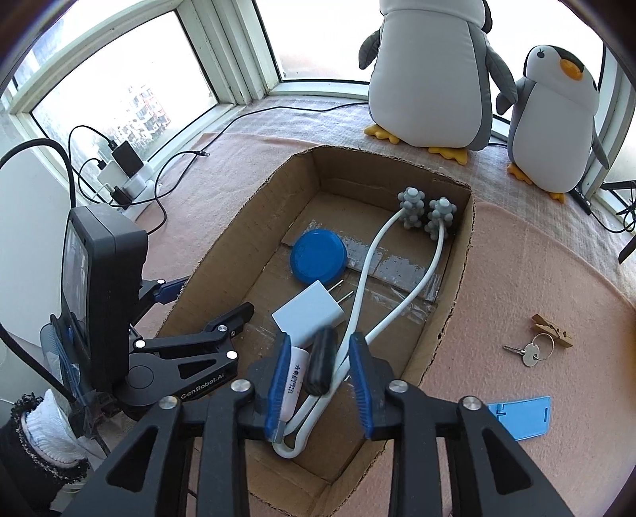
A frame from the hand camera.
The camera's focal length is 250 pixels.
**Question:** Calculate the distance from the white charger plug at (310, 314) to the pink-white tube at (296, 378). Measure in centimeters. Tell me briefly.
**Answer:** Around 4.8 cm.

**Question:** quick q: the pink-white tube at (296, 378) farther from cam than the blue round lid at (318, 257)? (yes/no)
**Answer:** No

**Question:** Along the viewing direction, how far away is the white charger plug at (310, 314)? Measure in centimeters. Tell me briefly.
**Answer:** Depth: 18.0 cm.

